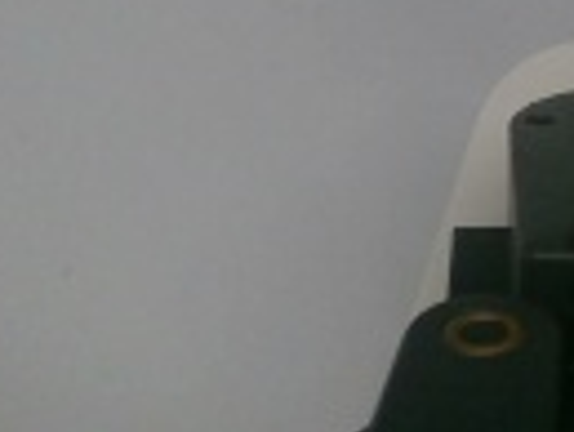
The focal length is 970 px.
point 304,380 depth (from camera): 5.5 in
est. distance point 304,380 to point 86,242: 1.5 in
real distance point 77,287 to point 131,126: 1.0 in
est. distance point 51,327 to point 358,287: 1.7 in
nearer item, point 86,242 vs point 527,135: Point 527,135
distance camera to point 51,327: 5.9 in
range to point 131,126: 6.2 in
